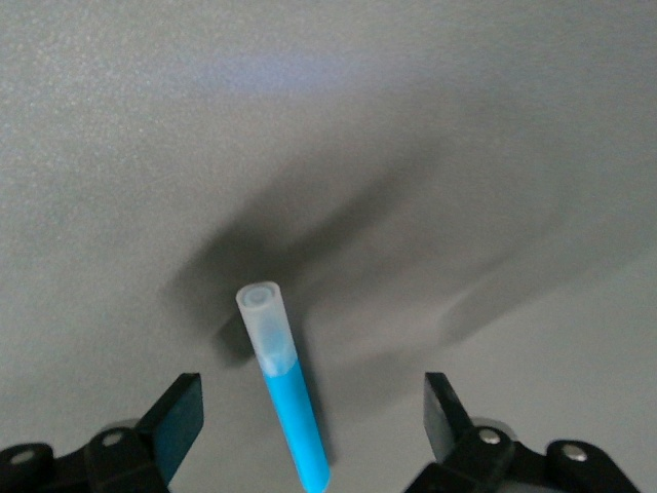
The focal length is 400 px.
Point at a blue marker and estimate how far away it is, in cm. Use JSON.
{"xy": [259, 300], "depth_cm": 13.0}
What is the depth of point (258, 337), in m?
0.136
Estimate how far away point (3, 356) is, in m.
0.142
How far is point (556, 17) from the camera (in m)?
0.107
